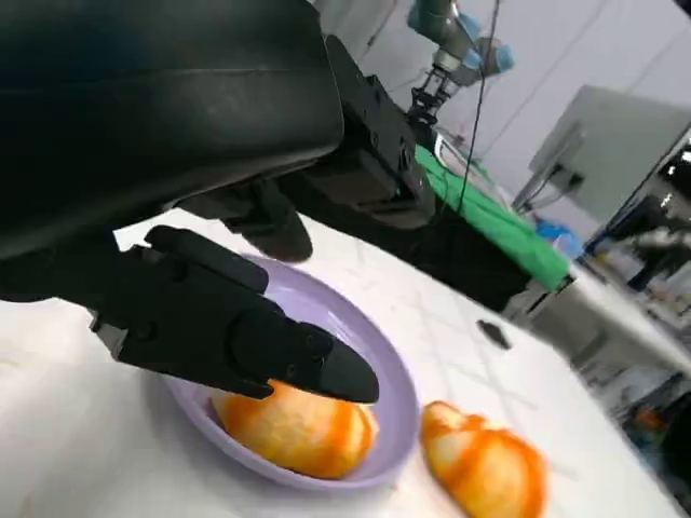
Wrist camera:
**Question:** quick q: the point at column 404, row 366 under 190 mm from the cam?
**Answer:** no

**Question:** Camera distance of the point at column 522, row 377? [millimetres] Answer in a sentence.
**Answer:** Its depth is about 546 mm.

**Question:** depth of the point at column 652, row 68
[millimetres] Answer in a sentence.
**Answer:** The depth is 1940 mm.

